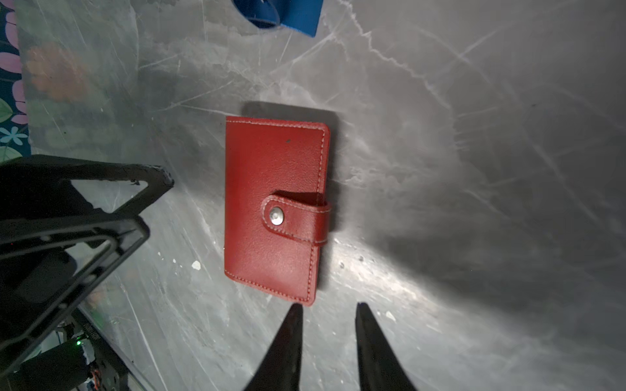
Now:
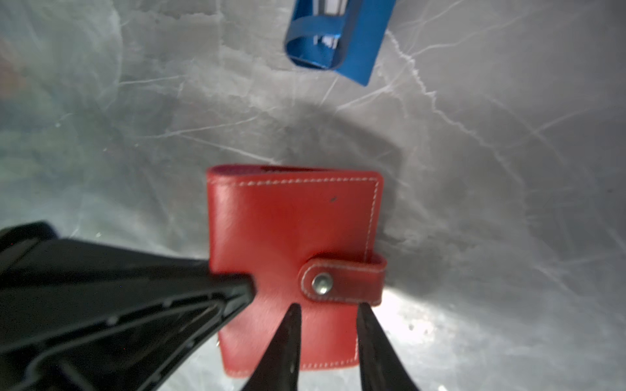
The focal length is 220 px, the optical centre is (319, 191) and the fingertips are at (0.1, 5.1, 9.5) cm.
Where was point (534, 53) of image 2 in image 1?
out of view
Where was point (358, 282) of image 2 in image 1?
[303, 220]
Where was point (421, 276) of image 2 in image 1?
[367, 209]
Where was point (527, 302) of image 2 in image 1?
[459, 227]
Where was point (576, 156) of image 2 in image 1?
[498, 75]
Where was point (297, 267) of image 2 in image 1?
[261, 199]
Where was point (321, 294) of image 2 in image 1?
[276, 225]
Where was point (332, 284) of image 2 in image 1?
[283, 218]
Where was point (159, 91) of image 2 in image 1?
[165, 70]
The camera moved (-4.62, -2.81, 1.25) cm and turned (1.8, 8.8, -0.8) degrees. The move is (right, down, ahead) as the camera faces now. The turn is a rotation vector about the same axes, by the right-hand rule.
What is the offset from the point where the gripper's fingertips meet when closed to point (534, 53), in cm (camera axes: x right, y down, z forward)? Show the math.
Match in image 1: out of view, so can't triangulate
Estimated depth: about 9.3 cm
Right of the camera: about 9.2 cm
Down from the camera: about -5.5 cm
Offset = (right, down, depth) - fingertips = (9.2, -5.5, 9.3) - (0.1, 5.1, 9.5) = (9.1, -10.6, -0.2) cm
Would closing now pinch that exact spot? no
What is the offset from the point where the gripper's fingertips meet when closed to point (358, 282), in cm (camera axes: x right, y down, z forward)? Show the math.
Match in image 1: (303, 220)
Lens distortion: small
Without the rotation = (303, 220) rotated by (-1.8, -8.8, 0.8) degrees = (268, 227)
Disparity in x = 268 - 358 = -90 px
Pixels from centre = 268 - 319 = -51 px
Depth = (focal length * move right - pixels from centre * move ahead) / disparity = (220 * (-4.62) - (-51) * 1.25) / (-90) = (-1016.4 - (-63.75)) / (-90) = -952.65 / (-90) = 10.6 cm
Right of the camera: about 1.9 cm
Down from the camera: about 4.1 cm
Offset = (right, down, depth) - fingertips = (1.9, 4.1, 10.6) - (0.1, 5.1, 9.5) = (1.8, -1.0, 1.1) cm
Would closing now pinch that exact spot? maybe
